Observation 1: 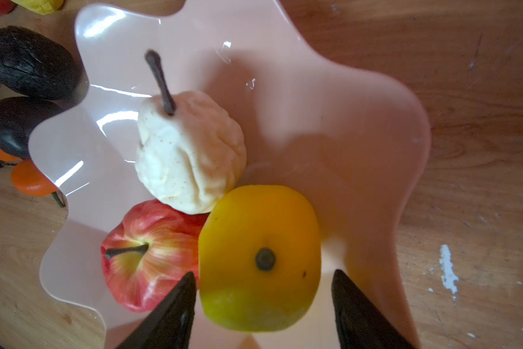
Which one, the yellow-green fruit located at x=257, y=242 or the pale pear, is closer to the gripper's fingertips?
the yellow-green fruit
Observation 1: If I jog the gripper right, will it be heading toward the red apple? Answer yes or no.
no
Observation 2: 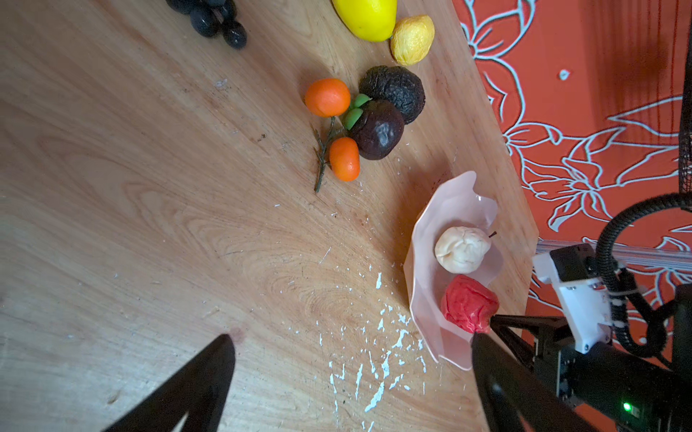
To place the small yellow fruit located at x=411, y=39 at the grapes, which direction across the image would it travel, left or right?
left
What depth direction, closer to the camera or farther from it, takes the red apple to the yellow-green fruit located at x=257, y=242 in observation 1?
closer
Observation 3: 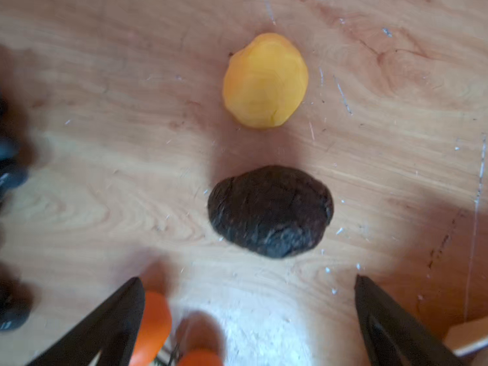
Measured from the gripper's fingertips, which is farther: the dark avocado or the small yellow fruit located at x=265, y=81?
the small yellow fruit
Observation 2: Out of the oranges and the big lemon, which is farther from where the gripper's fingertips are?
the big lemon
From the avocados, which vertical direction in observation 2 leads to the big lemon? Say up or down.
up
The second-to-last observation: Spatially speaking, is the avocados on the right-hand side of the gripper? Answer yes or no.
yes
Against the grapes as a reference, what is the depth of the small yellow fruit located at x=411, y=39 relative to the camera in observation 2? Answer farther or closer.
farther
